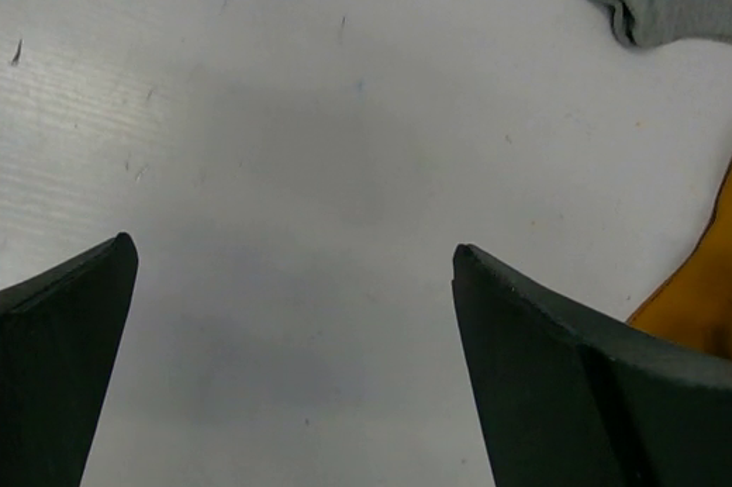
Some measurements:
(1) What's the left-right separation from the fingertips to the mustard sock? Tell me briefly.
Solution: About 0.286m right.
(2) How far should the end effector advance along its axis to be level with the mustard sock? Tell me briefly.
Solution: 0.104m forward.
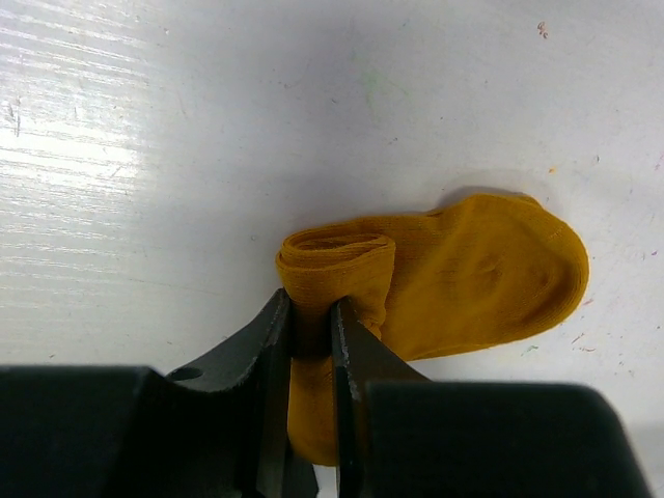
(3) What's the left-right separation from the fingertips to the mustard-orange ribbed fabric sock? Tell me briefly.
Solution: About 0.077m right.
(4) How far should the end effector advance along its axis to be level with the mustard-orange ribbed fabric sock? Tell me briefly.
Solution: 0.031m forward.
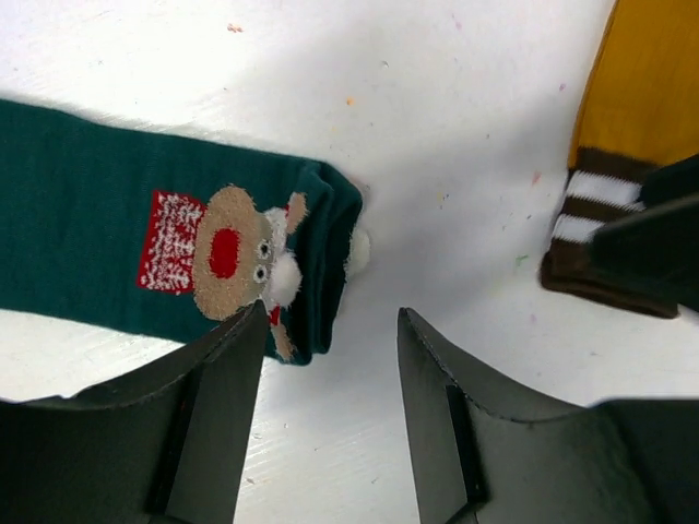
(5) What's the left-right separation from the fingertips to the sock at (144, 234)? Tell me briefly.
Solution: About 0.078m left.
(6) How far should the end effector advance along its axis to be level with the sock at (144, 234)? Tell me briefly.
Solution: 0.038m forward.
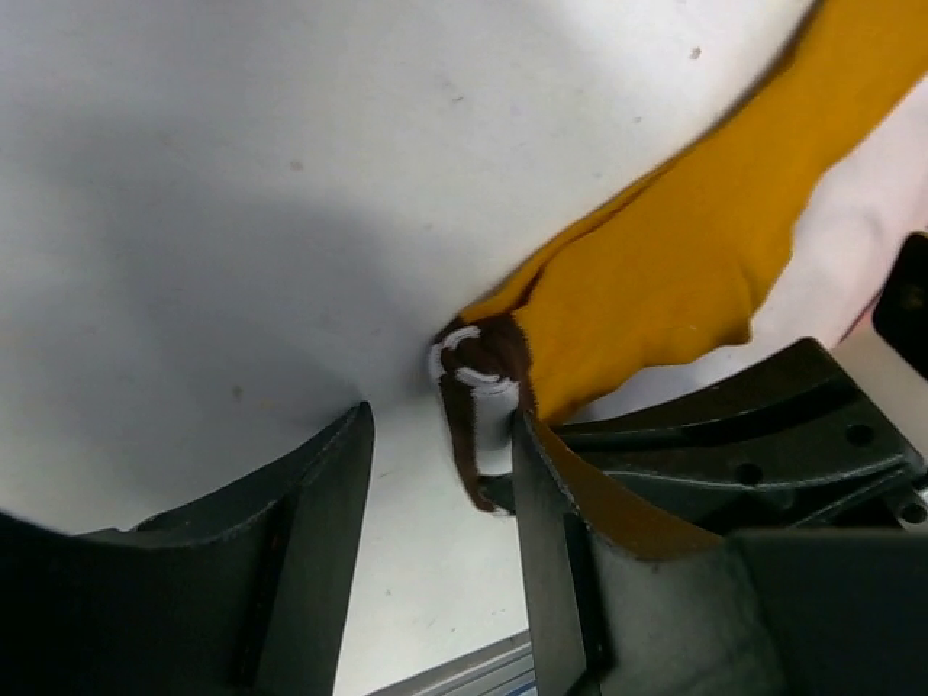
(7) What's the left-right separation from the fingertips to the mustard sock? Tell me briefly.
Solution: About 0.072m right.
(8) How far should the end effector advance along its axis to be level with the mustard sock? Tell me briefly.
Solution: 0.061m forward.
